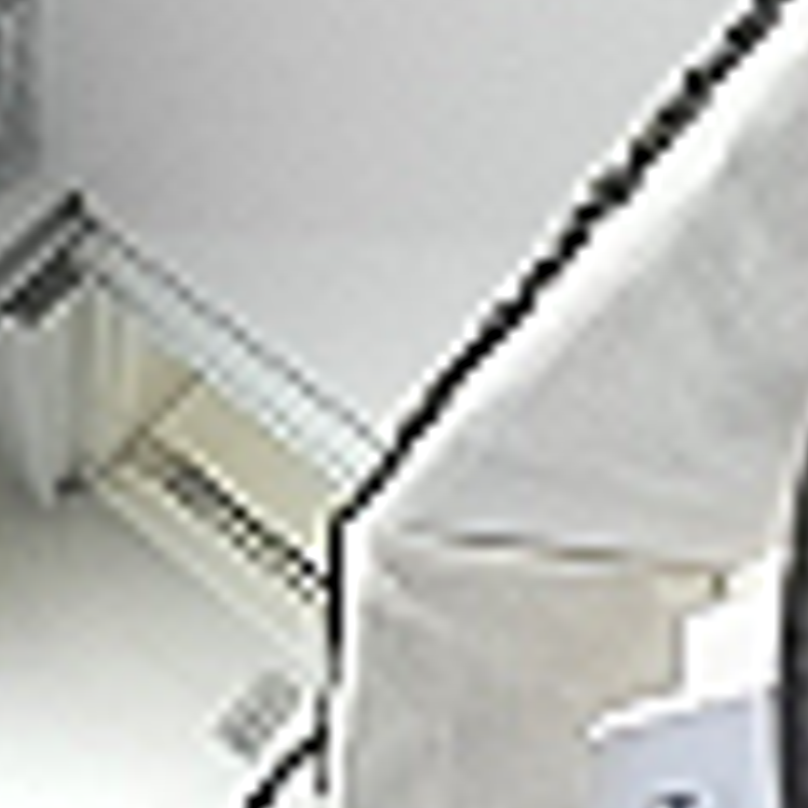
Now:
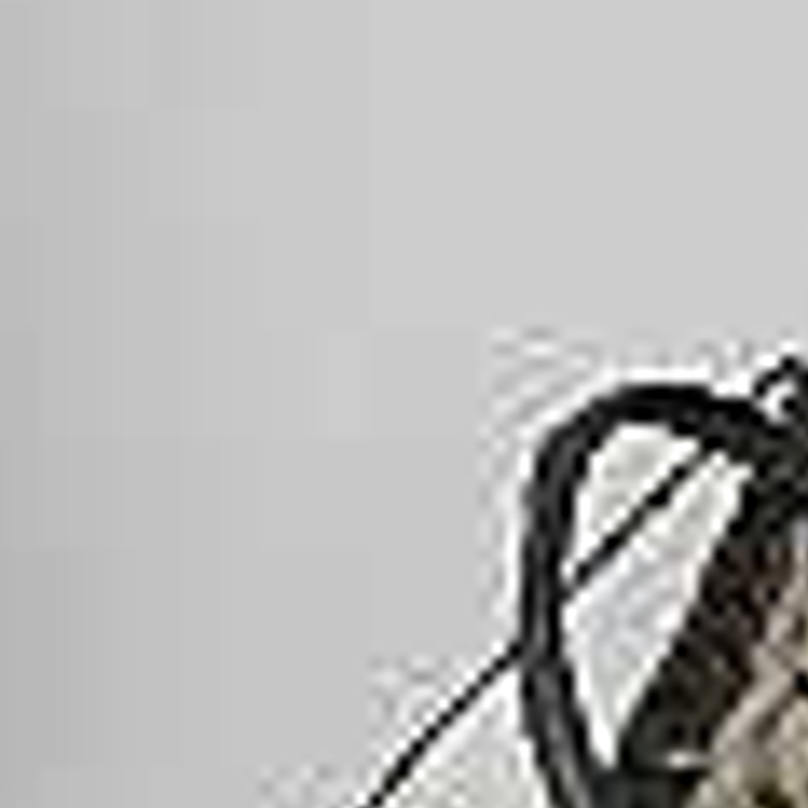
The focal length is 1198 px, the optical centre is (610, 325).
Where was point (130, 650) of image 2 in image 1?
out of view
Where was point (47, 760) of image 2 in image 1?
[399, 122]
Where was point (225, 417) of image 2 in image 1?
out of view
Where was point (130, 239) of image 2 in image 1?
out of view
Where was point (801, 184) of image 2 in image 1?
out of view
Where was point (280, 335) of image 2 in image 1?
out of view
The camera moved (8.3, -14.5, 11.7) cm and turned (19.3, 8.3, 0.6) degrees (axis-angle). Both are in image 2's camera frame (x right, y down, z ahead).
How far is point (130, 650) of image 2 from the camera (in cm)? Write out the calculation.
Match in image 1: out of view, so can't triangulate
Estimated depth ≈ 74.5 cm
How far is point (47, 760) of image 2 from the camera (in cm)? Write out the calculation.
Match in image 1: (399, 122)
Lens distortion: small
With the camera's turn undone = (399, 122) rotated by (-19.3, -8.3, -0.6) degrees = (212, 533)
Disparity in y = 533 - 760 = -227 px
Pixels from centre = 533 - 325 = 208 px
Depth = (focal length · move down - pixels from centre · move ahead) / disparity = (1198 · (-14.5) - 208 · 11.7) / (-227) = (-17371 - 2433.6) / (-227) = -19804.6 / (-227) = 87.2 cm
